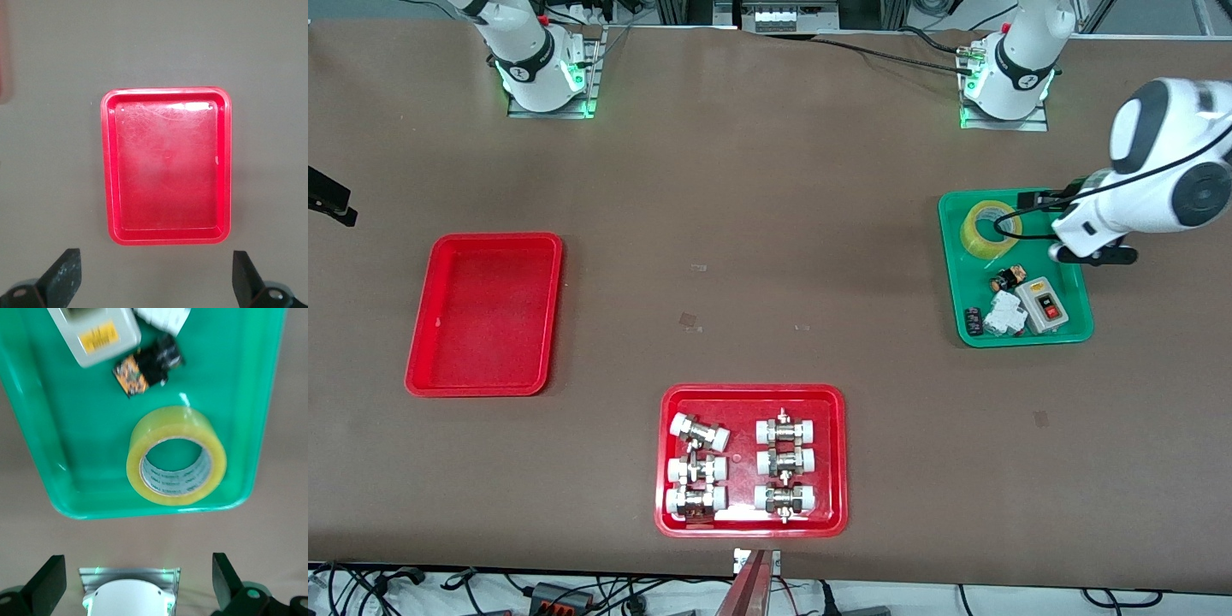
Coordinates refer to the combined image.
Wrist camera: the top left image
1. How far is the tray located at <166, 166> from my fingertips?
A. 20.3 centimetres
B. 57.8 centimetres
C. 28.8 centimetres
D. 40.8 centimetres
D
